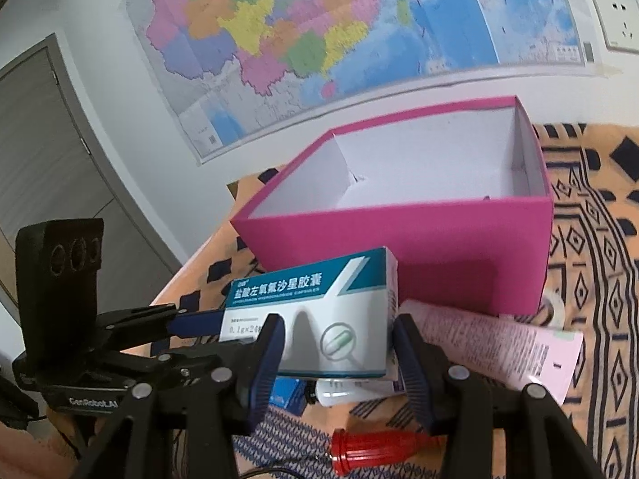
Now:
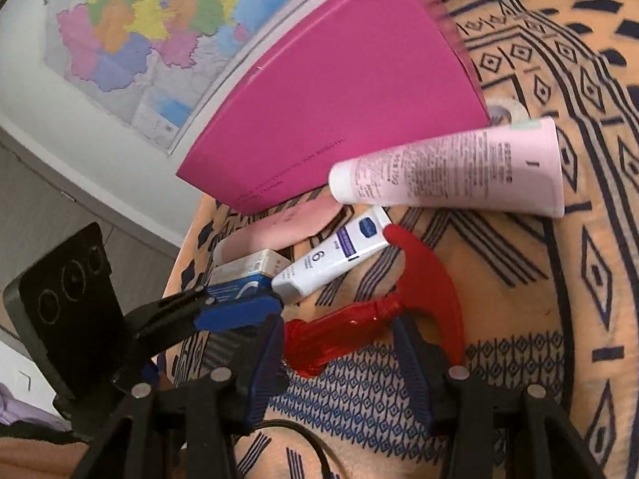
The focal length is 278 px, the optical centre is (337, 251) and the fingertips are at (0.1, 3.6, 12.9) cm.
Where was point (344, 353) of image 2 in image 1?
[374, 464]
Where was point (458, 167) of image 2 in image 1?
[508, 354]
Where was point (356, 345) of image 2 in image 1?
[385, 460]
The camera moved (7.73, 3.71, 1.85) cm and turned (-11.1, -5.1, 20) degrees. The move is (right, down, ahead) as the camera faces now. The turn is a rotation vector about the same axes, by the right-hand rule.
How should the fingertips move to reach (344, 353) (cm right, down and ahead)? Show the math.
In image 1: (374, 464)
Lens distortion: too large to triangulate
Depth ≈ 13.9 cm
Right of the camera ≈ 0.4 cm
Down from the camera ≈ 5.4 cm
Offset = (right, down, depth) − fingertips = (0.4, 5.4, 13.9) − (0.1, 3.6, 12.9) = (0.3, 1.8, 1.0) cm
Is that point where the fingertips would close? no
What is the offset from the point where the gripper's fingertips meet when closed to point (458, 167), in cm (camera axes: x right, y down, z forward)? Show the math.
In image 1: (508, 354)
Lens distortion: too large to triangulate
Depth ≈ 12.6 cm
Right of the camera ≈ 6.2 cm
Down from the camera ≈ -4.2 cm
Offset = (right, down, depth) − fingertips = (6.2, -4.2, 12.6) − (0.1, 3.6, 12.9) = (6.1, -7.8, -0.3) cm
Is that point where the fingertips would close? no
